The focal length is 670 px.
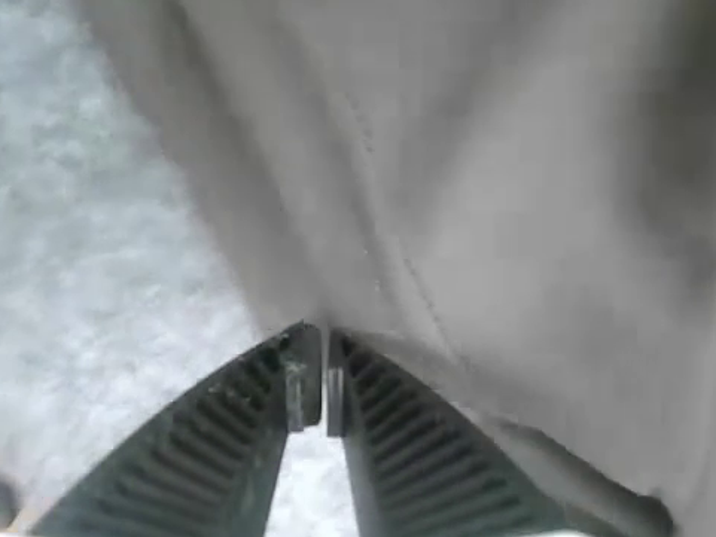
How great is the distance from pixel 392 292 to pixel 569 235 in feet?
0.123

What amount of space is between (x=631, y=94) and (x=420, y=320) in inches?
2.39

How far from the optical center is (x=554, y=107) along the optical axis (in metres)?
0.119

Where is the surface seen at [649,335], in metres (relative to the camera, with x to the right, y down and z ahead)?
(0.061, 0.014, 0.141)

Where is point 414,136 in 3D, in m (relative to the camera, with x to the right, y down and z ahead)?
(0.010, -0.025, 0.123)

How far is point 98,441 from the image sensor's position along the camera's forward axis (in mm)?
181

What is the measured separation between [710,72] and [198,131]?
0.302ft

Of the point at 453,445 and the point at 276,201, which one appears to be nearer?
the point at 453,445

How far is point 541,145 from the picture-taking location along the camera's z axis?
12.2 cm

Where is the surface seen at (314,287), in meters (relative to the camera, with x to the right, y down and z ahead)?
(-0.009, 0.004, 0.142)

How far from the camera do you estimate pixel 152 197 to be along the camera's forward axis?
138mm

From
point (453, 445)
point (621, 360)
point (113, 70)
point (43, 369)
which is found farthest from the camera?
point (43, 369)

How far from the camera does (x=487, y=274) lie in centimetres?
13.7

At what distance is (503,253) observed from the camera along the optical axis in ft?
0.441

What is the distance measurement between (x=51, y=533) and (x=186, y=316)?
0.254 ft

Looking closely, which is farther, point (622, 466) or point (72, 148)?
point (622, 466)

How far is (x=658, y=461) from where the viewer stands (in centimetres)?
15.9

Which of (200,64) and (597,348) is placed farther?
(597,348)

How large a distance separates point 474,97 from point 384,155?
0.77 inches

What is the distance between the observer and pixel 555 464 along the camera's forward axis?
165 mm

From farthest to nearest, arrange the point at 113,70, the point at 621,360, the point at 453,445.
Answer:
the point at 621,360, the point at 113,70, the point at 453,445

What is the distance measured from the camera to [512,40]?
0.371 ft

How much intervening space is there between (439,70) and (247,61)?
34 mm
